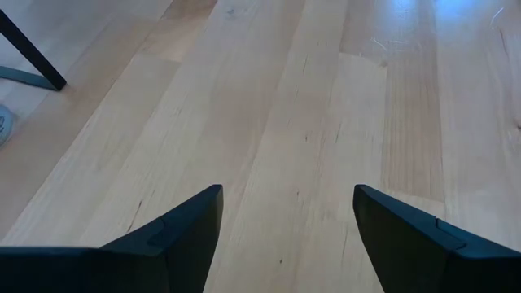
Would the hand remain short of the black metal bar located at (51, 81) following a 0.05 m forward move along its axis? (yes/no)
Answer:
yes
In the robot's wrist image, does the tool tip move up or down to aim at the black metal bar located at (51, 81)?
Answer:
up
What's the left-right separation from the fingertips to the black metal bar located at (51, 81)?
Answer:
left by 0.185 m
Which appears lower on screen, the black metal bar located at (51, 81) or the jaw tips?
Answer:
the jaw tips
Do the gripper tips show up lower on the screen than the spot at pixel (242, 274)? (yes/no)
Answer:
no
